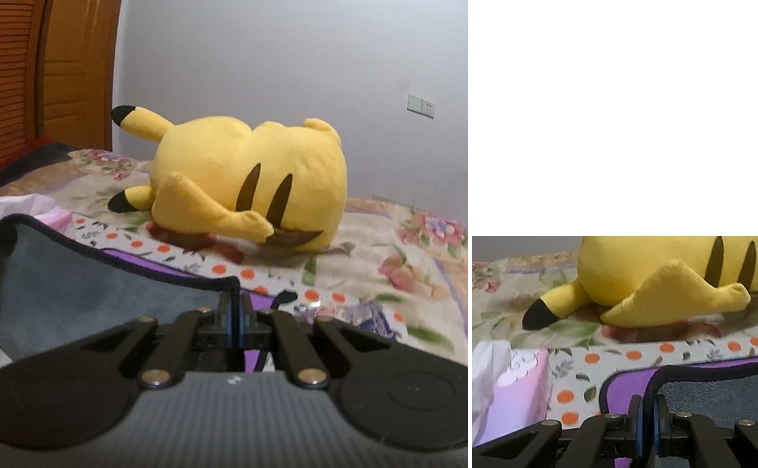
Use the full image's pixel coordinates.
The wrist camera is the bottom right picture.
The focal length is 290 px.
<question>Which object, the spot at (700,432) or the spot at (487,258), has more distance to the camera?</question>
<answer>the spot at (487,258)</answer>
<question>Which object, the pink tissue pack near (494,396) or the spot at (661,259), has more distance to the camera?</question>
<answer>the spot at (661,259)</answer>
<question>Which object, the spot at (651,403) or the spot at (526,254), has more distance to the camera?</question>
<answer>the spot at (526,254)</answer>
